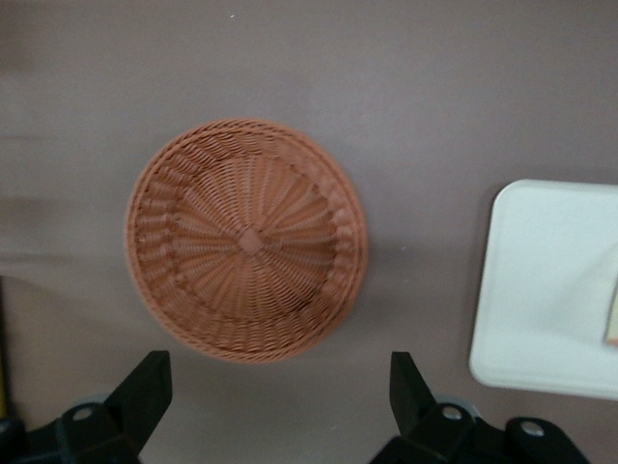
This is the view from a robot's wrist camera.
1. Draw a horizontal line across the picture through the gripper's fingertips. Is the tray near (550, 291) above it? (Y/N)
Y.
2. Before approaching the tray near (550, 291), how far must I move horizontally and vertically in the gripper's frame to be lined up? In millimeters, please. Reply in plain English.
The in-plane displacement from the gripper axis to the tray near (550, 291) amounts to 316 millimeters right and 67 millimeters down.
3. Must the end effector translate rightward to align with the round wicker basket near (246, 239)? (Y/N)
N
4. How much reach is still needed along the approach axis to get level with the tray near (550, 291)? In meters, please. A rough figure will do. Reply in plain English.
The along-axis distance from the fingertips to the tray near (550, 291) works out to 0.30 meters.
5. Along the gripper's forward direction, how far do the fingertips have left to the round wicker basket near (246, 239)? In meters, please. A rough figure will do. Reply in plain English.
Looking down the gripper's axis, the fingertips are behind the round wicker basket near (246, 239) by 0.32 meters.
